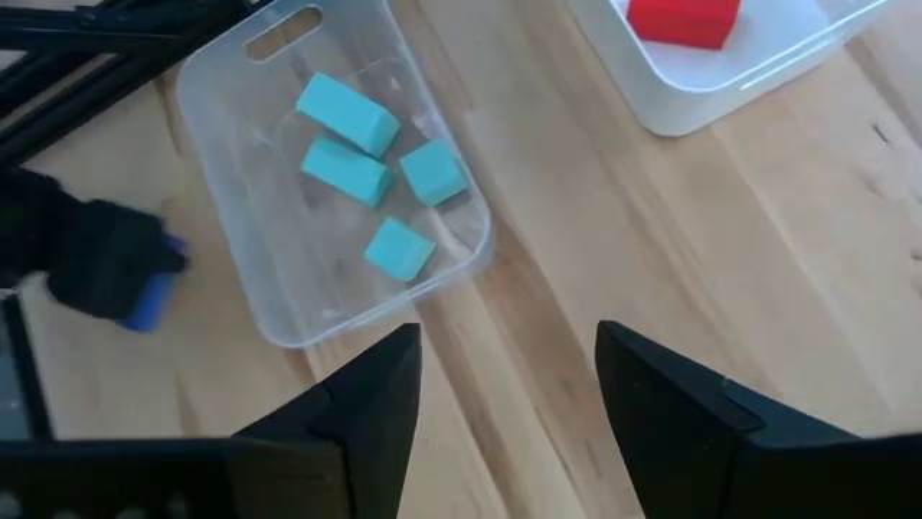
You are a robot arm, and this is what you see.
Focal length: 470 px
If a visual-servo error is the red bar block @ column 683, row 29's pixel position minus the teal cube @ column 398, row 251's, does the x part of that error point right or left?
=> Right
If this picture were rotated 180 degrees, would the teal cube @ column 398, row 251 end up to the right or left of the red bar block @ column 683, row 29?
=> Right
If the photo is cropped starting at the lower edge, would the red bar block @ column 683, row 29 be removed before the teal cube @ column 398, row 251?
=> No
